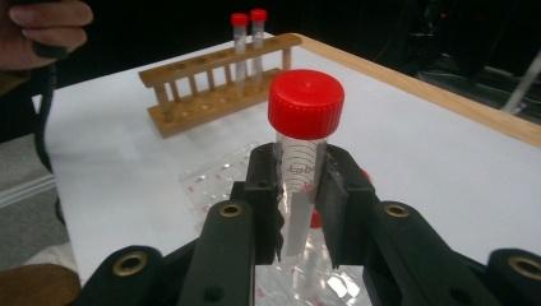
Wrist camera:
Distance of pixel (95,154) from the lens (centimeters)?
36.1 cm
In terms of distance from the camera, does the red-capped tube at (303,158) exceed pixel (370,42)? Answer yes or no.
No
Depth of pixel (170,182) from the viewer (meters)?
0.321 m
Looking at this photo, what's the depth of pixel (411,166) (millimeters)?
332 mm
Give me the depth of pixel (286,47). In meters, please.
0.425 m
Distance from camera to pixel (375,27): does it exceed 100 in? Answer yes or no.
No
